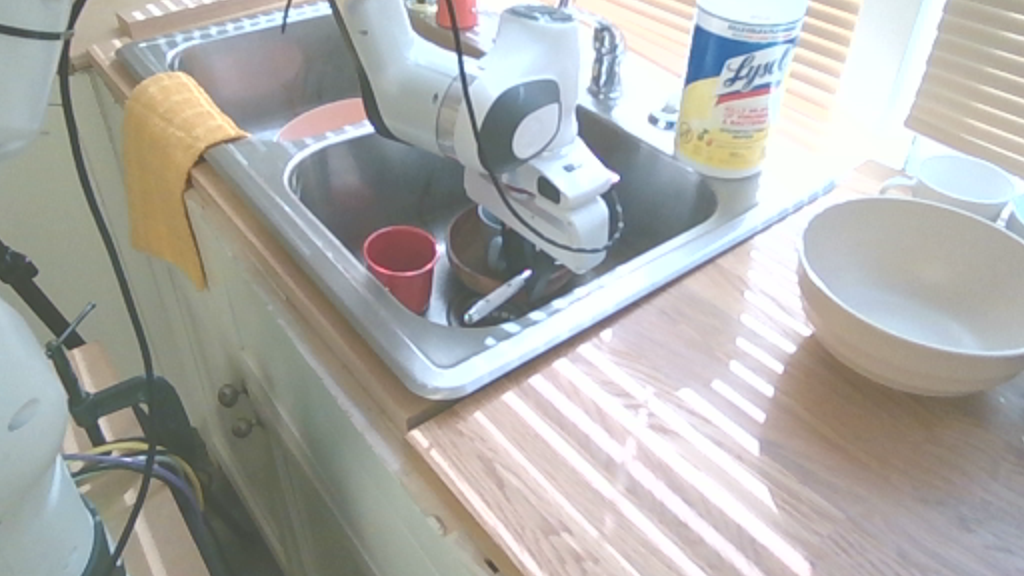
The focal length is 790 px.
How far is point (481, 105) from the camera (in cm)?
66.6
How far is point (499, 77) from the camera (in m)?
0.676
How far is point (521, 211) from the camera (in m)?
0.848
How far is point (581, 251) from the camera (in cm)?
78.4
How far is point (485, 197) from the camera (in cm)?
89.7
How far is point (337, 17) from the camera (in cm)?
64.6
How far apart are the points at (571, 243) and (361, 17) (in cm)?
30.9
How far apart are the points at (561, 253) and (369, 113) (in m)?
0.244
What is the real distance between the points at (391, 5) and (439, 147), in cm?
12.9
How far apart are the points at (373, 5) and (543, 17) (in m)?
0.158
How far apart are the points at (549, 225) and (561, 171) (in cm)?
6.8
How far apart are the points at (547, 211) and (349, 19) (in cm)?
29.2
